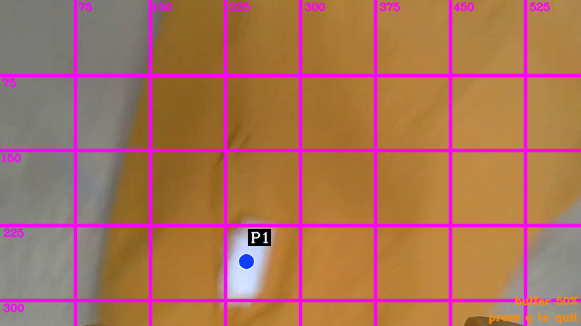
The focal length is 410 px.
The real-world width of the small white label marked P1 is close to 23 millimetres.
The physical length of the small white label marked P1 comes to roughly 44 millimetres.
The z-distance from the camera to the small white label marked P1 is 211 millimetres.
